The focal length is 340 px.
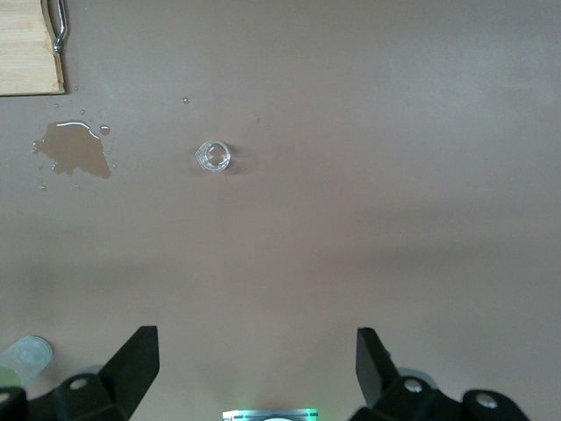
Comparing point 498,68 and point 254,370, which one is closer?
point 498,68

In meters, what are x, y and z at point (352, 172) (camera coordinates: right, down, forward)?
(0.122, -0.069, 0.590)

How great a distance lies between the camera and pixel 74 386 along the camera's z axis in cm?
10.4

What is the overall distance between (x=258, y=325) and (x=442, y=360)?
1.245ft

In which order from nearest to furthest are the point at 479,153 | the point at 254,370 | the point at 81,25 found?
the point at 81,25, the point at 479,153, the point at 254,370

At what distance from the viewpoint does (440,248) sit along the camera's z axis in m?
0.625

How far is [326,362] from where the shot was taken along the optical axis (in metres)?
0.676

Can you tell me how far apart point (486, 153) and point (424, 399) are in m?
0.602

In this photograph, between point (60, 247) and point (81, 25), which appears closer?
point (81, 25)

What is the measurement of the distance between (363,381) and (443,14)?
1.956 ft

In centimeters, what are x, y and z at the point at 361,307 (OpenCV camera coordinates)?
(15.1, 18.2, 64.8)

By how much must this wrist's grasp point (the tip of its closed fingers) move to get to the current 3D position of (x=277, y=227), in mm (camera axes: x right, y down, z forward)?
(1, -32, 445)

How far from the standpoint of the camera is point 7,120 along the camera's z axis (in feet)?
1.831

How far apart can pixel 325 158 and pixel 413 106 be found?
0.169 metres

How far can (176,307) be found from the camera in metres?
0.641

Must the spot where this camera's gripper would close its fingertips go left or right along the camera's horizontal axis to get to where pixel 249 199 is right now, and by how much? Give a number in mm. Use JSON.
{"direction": "left", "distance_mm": 48}

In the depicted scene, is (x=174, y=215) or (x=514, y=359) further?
(x=514, y=359)

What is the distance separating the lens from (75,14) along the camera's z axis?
0.525 m

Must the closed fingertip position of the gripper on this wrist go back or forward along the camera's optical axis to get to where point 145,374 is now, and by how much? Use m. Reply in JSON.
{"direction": "back", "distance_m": 0.026}

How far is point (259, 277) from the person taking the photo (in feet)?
2.068

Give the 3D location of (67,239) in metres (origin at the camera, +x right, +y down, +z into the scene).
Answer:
(-0.388, 0.049, 0.607)

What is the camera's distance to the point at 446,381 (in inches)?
27.20

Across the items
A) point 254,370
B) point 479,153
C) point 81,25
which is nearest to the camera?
point 81,25

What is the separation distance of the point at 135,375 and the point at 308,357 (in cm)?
59.9

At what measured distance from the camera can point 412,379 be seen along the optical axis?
0.110m

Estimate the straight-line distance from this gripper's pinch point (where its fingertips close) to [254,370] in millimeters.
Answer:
576

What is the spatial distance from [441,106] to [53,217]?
2.302 ft
